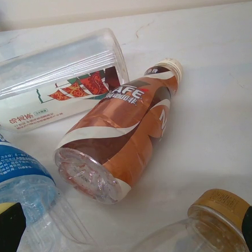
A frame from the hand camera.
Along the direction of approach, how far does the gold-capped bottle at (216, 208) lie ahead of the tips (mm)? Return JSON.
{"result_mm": 24}

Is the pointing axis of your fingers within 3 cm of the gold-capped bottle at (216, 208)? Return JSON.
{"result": false}

